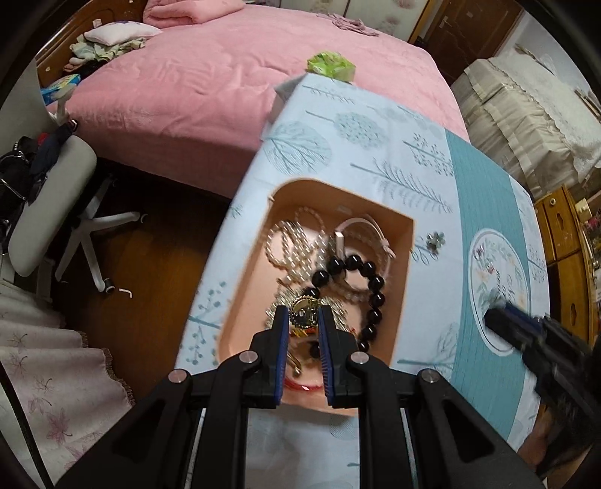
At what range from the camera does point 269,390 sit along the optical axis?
0.069 m

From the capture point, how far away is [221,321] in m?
0.186

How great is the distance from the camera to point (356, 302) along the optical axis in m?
0.209

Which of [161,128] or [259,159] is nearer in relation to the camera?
[259,159]

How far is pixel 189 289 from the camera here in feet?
2.651

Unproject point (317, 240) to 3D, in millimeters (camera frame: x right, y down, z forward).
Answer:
(17, -14, 223)

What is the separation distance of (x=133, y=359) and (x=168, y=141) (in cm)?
79.6

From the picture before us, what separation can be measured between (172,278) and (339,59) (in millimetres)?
962

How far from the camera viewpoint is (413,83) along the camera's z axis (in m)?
0.672

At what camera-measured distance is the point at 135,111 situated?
1.467 ft

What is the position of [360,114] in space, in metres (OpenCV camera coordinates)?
(0.100, -0.230, 0.318)

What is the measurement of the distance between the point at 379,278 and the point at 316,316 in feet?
0.290

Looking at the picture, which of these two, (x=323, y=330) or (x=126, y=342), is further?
(x=126, y=342)

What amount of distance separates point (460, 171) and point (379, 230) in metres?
0.272

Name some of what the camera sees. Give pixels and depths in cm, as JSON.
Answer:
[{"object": "jewelry-crowded peach tray", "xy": [404, 263], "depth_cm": 19.0}]

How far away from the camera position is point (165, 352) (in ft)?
2.346

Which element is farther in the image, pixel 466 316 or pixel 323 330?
pixel 466 316

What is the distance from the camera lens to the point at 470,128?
44.73 inches
